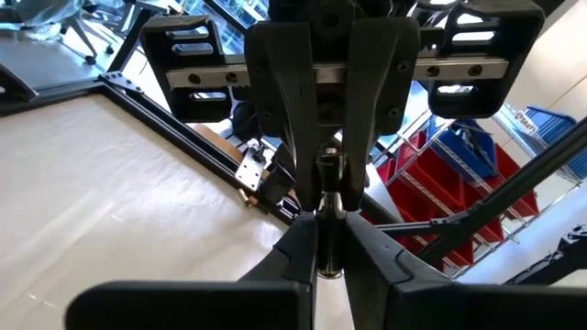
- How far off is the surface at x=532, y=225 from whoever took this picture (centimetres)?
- approximately 247.8 cm
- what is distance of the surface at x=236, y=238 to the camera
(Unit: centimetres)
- approximately 46.8 cm
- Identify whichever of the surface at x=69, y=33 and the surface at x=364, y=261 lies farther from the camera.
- the surface at x=69, y=33
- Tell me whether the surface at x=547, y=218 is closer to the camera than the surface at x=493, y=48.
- no
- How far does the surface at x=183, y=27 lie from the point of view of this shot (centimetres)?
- approximately 13.6 cm
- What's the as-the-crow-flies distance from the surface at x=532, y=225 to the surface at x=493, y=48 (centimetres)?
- approximately 305.7 cm
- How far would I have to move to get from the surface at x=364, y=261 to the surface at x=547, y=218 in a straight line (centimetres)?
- approximately 316.2 cm
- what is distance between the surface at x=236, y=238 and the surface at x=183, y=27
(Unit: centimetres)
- approximately 37.8 cm
